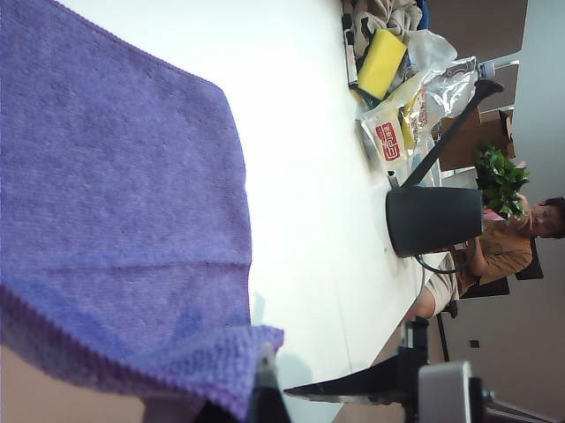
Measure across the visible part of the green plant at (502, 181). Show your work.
True size ≈ 20.6 cm
Endpoints: (502, 152), (502, 212)
Apparent size = 212 - 152 = 60 px
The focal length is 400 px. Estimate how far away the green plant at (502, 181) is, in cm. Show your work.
Distance = focal length · true size / apparent size = 400 · 20.6 / 60 = 137.3 cm
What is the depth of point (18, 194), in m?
0.199
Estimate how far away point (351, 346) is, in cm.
54.3
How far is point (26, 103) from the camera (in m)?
0.212
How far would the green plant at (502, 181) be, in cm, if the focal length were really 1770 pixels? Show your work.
Distance = focal length · true size / apparent size = 1770 · 20.6 / 60 = 607.7 cm
